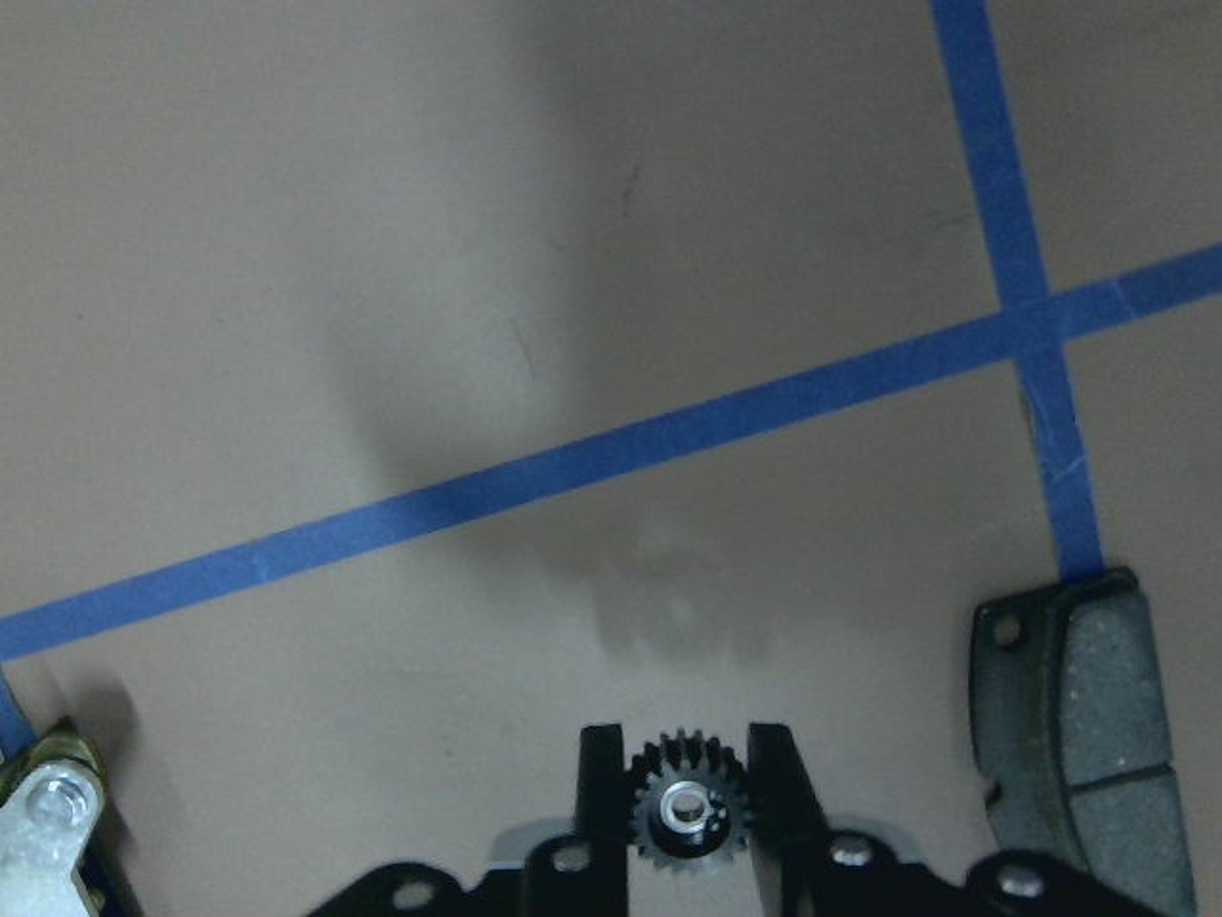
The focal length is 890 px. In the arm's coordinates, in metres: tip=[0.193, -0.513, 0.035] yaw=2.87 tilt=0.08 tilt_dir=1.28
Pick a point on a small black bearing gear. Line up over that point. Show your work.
Small black bearing gear: pixel (684, 818)
Where the gripper would land: (684, 779)
Offset right in the image ≈ 0.000 m
Offset up in the image ≈ -0.003 m
Image right, in the arm's axes = (cos(yaw), sin(yaw)) = (cos(2.87), sin(2.87)) = (-0.963, 0.268)
Image up, in the arm's axes = (-sin(yaw), cos(yaw)) = (-0.268, -0.963)
Move = offset right × image right + offset up × image up = 0.000 × (-0.963, 0.268) + (-0.003) × (-0.268, -0.963) = (0.001, 0.003) m
Target = tip + move = (0.193, -0.513) + (0.001, 0.003) = (0.194, -0.510) m
Length of the move = √(0.001² + 0.003²) = 0.003 m
Lined up already (within 0.02 m)? 0.003 < 0.02, so yes
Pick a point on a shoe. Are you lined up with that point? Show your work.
Shoe: pixel (50, 826)
Where the gripper would land: (684, 779)
Offset right in the image ≈ -0.130 m
Offset up in the image ≈ -0.018 m
Image right, in the arm's axes = (cos(yaw), sin(yaw)) = (cos(2.87), sin(2.87)) = (-0.963, 0.268)
Image up, in the arm's axes = (-sin(yaw), cos(yaw)) = (-0.268, -0.963)
Move = offset right × image right + offset up × image up = -0.130 × (-0.963, 0.268) + (-0.018) × (-0.268, -0.963) = (0.130, -0.018) m
Target = tip + move = (0.193, -0.513) + (0.130, -0.018) = (0.323, -0.531) m
Length of the move = √(0.130² + (-0.018)²) = 0.131 m
Lined up (within 0.02 m)? 0.131 ≥ 0.02, so no
